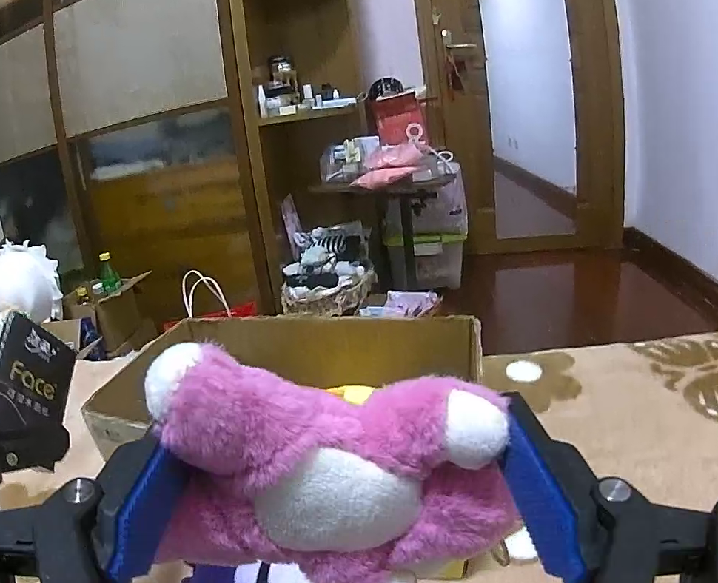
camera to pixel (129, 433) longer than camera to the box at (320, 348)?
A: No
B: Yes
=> A
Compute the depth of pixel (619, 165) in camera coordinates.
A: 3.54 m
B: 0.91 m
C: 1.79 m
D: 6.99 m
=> C
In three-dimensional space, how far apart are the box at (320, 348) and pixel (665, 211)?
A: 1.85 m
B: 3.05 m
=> A
